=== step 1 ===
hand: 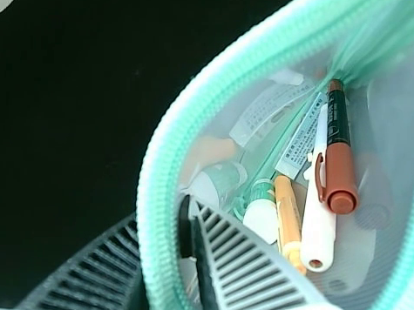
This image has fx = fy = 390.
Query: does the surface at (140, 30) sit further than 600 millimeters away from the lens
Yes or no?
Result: no
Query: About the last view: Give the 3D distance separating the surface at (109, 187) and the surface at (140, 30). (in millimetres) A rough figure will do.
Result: 115 millimeters
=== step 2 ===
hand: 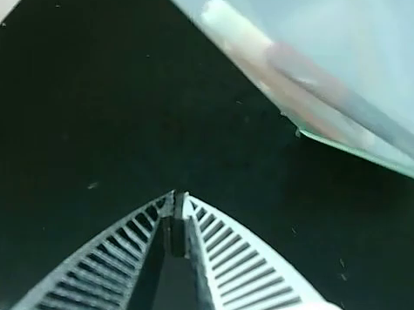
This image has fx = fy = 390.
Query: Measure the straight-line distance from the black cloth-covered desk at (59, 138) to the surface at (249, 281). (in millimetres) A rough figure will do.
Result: 338 millimeters
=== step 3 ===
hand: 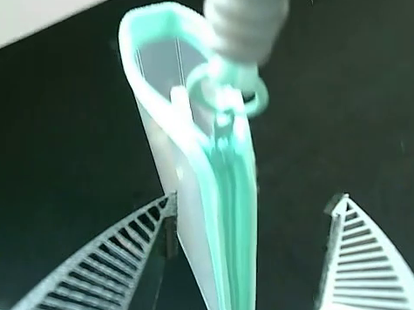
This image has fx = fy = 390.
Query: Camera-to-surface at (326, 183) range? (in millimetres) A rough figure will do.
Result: 386 millimeters
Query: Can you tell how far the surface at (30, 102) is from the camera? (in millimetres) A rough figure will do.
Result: 451 millimeters
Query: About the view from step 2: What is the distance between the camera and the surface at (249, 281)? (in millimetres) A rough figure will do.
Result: 94 millimeters
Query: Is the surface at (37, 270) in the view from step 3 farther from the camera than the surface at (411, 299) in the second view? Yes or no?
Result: yes
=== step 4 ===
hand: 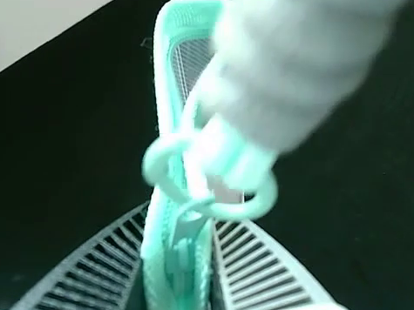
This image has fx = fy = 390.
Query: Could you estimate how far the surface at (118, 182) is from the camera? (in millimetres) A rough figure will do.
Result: 384 millimeters
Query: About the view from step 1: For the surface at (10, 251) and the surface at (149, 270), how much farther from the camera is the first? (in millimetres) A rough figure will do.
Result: 214 millimeters
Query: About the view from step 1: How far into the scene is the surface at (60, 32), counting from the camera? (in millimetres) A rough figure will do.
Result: 295 millimeters
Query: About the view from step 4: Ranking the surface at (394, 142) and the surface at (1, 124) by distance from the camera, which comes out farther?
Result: the surface at (1, 124)
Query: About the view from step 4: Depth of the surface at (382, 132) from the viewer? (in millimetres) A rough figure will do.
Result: 358 millimeters
